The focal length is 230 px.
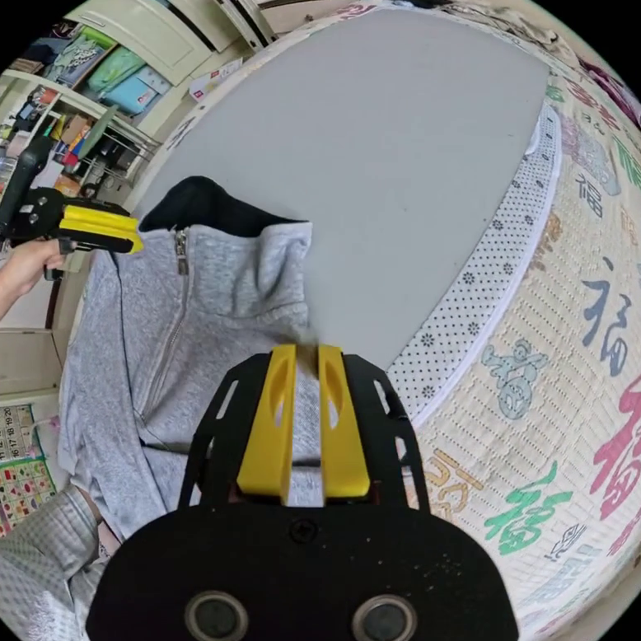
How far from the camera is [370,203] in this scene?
0.146m

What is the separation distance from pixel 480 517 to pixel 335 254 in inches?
8.21

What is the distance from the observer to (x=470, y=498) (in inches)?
4.18

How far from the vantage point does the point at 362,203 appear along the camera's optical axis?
0.486 ft

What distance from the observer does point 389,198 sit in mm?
143

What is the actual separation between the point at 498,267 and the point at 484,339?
0.047 metres

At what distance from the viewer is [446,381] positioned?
0.406 feet

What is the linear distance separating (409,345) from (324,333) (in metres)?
0.054

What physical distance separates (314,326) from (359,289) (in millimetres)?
38

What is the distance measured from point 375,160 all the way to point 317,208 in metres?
0.058

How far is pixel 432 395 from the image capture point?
0.125 metres

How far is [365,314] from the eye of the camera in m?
0.141

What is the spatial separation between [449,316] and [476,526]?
0.488ft

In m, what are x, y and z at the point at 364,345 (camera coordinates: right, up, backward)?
(0.027, -0.015, -0.139)

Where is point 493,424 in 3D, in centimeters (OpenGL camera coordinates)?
(10.9, -6.0, -11.2)

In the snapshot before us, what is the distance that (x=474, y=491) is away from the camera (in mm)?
107

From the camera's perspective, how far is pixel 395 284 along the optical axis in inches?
5.39

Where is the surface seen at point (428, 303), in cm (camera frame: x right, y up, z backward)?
(6.4, 1.1, -13.1)
